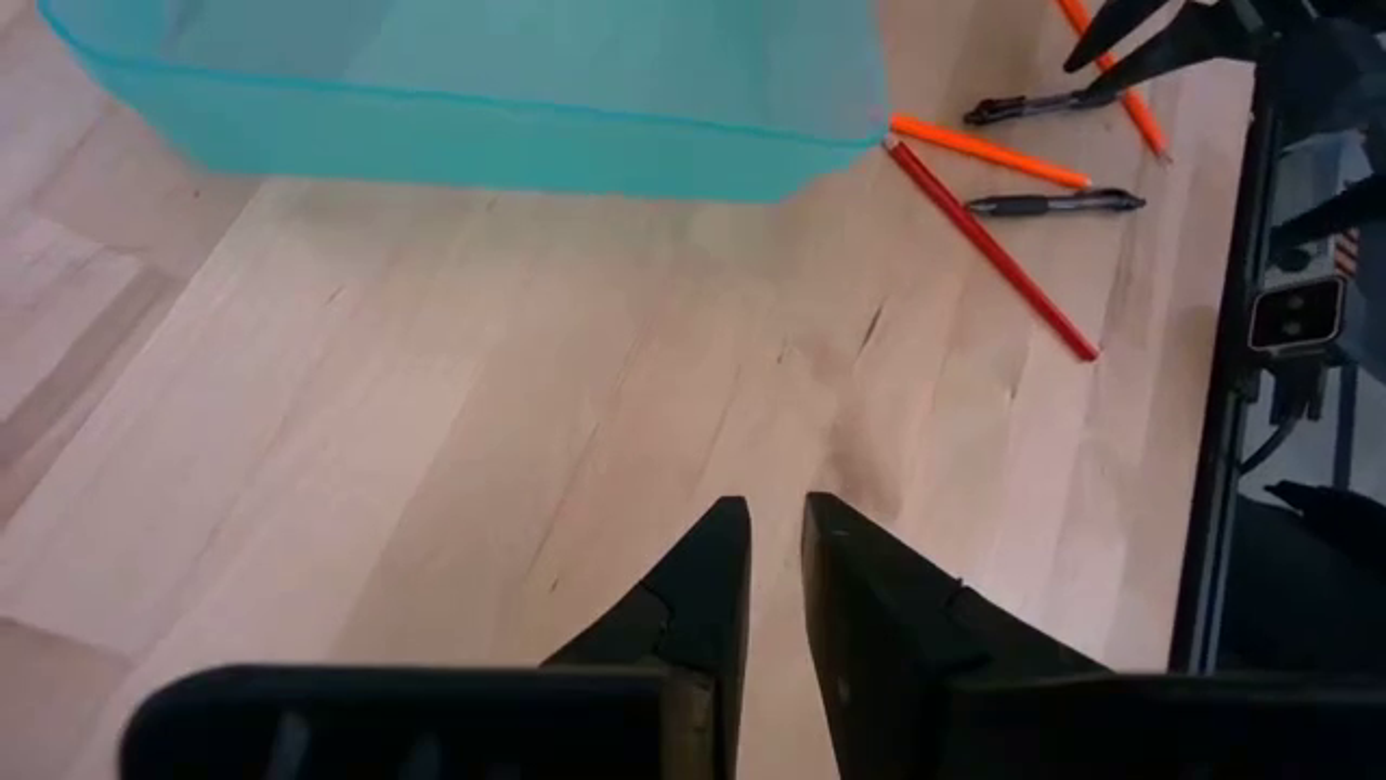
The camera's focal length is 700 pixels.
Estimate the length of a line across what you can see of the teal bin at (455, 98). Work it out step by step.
True size ≈ 24.2 cm
Edge pixels: (124, 100), (884, 100)
Apparent size = 884 - 124 = 760 px
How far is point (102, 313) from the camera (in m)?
0.219
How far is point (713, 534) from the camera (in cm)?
8.7
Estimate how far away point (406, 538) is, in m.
0.242
